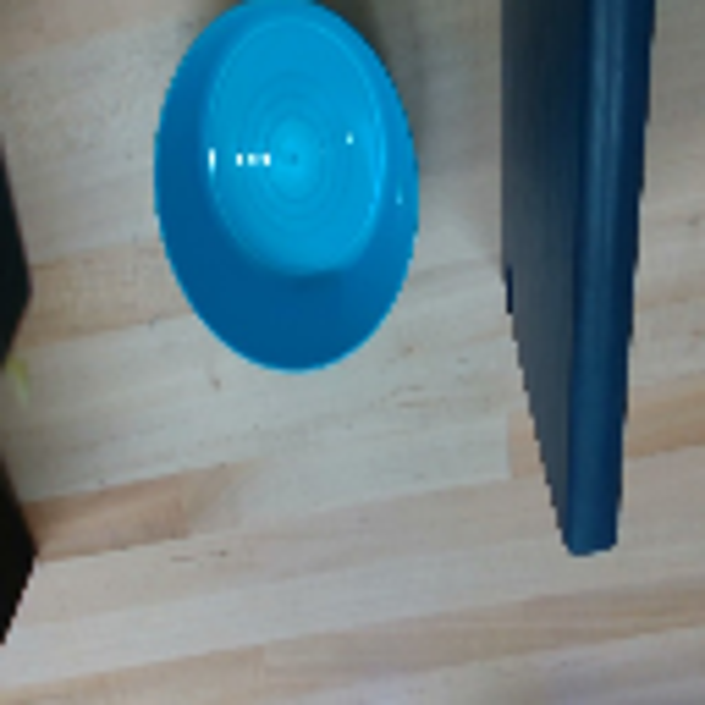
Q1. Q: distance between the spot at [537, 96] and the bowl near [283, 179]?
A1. 5.6 inches

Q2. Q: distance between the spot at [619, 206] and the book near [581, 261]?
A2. 0.6 inches

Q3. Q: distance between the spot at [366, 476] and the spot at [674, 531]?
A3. 7.4 inches

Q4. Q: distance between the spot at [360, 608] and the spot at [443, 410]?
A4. 4.9 inches

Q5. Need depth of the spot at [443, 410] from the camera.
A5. 15.2 inches

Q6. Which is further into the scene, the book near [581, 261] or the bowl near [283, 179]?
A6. the bowl

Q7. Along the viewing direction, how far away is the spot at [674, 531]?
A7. 16.2 inches

